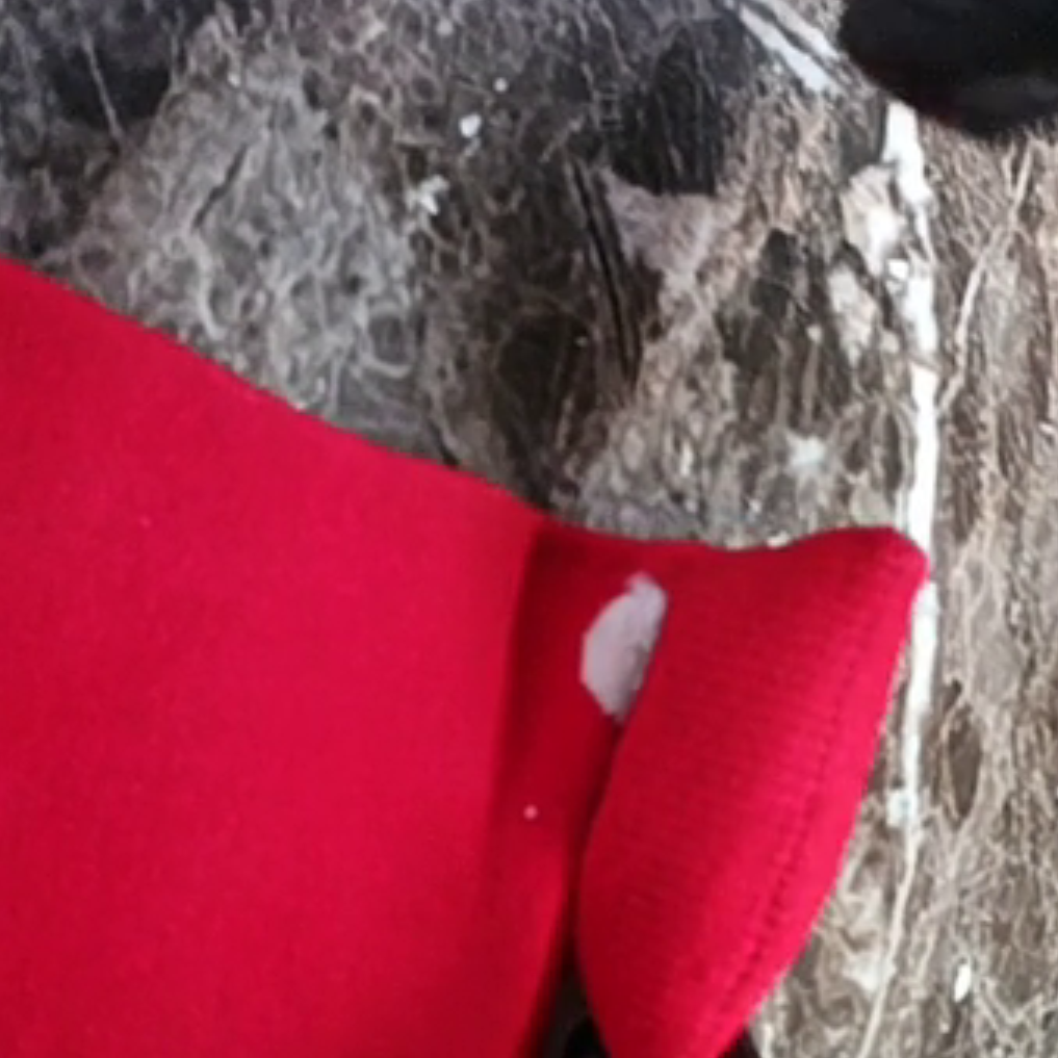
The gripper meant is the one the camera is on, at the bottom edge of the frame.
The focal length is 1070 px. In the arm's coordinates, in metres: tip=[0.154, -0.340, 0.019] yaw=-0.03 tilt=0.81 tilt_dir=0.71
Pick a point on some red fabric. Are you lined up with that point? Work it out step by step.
Red fabric: at (151, 788)
Spot straight below the gripper: (599, 1023)
Error right in the picture ≈ -0.044 m
Error up in the picture ≈ 0.031 m
Picture right, in the arm's axes = (cos(yaw), sin(yaw)) = (cos(-0.03), sin(-0.03)) = (1.000, -0.030)
Picture up, in the arm's axes = (-sin(yaw), cos(yaw)) = (0.030, 1.000)
Move = error right · picture right + error up · picture up = -0.044 · (1.000, -0.030) + 0.031 · (0.030, 1.000) = (-0.043, 0.032) m
Goal = tip + move = (0.154, -0.340) + (-0.043, 0.032) = (0.111, -0.308) m
Length of the move = √((-0.043)² + 0.032²) = 0.054 m
Lined up (within 0.02 m)? 0.054 ≥ 0.02, so no
